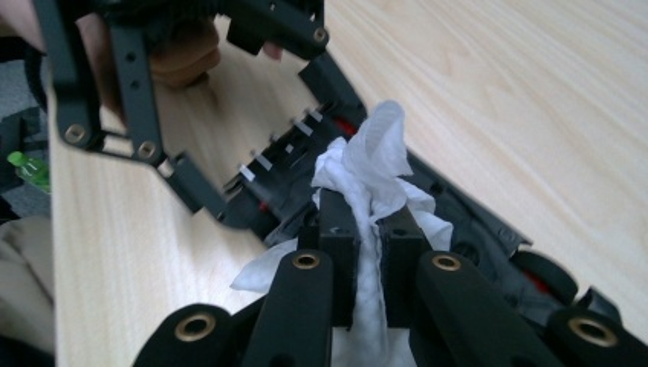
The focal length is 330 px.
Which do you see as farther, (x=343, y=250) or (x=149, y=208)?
(x=149, y=208)

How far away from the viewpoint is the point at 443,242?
91 millimetres

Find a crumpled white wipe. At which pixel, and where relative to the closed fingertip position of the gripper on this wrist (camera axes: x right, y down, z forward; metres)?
(375, 153), offset (0.005, -0.015, -0.020)

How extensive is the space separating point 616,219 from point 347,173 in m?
0.140

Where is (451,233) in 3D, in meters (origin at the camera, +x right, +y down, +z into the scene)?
(0.036, 0.014, 0.094)

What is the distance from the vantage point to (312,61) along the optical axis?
5.91 inches

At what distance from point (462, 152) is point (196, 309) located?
155 millimetres

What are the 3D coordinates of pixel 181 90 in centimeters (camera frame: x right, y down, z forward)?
(-9.1, -5.9, 21.2)

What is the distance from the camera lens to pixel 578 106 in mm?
186

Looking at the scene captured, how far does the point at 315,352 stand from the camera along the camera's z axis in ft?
0.154

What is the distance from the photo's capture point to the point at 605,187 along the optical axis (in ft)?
0.521

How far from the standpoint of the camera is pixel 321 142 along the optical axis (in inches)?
5.52

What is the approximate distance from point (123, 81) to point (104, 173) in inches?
3.33

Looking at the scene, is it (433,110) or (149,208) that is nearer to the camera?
(149,208)

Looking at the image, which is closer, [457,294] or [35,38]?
[457,294]

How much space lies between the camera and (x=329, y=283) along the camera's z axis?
0.063 m

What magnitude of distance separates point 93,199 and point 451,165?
7.34 inches

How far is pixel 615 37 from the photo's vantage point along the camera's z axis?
215 millimetres
